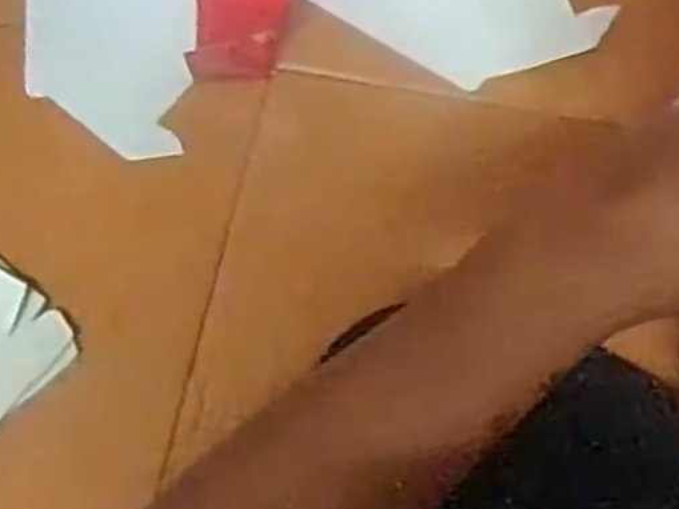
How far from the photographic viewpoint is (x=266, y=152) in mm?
740

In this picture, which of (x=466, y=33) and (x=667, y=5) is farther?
(x=466, y=33)

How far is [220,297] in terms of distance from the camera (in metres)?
0.708

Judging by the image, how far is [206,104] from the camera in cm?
74.9

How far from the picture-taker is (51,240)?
0.706 m

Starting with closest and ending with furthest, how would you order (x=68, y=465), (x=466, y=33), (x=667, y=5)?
(x=68, y=465)
(x=667, y=5)
(x=466, y=33)

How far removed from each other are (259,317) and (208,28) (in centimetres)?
20.4

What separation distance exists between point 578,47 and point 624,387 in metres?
0.343

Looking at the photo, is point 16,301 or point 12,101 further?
point 12,101

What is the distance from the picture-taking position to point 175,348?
0.690 meters

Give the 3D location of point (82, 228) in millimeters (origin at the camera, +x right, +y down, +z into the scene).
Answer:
(-181, -20, 708)

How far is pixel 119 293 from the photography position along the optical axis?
698 mm

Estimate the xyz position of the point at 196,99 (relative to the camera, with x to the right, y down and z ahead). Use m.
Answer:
(-0.108, -0.120, 0.752)

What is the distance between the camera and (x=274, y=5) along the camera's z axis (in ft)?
2.214

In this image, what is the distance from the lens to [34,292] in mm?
694

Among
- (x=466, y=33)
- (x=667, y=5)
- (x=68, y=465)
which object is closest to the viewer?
(x=68, y=465)

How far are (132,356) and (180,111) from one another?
0.190 meters

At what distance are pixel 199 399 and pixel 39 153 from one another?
221 millimetres

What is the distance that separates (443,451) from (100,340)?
0.416 m

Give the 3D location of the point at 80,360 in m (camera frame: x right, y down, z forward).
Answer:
(-0.172, 0.070, 0.679)

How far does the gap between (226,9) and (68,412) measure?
28.5 cm

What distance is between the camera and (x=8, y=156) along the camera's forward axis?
2.425 ft
